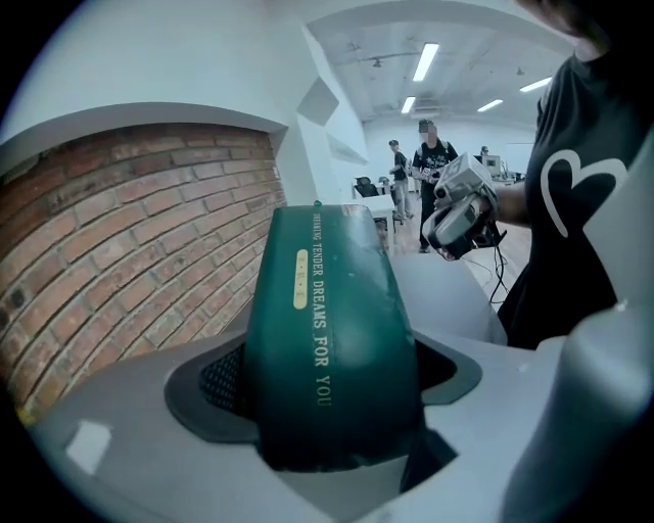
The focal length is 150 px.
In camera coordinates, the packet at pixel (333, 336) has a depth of 3.0 inches.
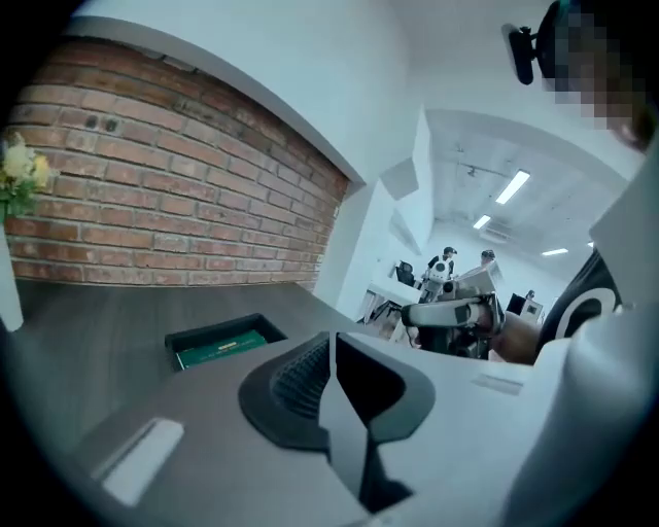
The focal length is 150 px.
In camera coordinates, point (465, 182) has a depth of 96.4 inches.
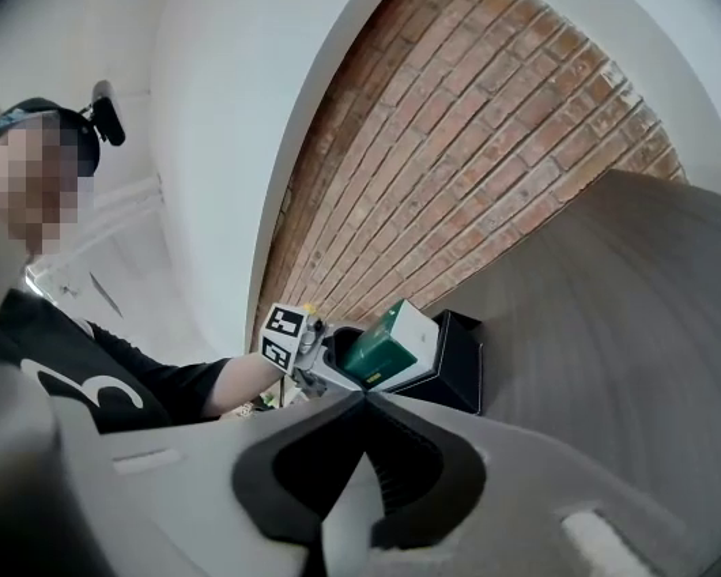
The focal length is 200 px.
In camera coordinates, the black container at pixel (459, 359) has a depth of 9.1 inches.
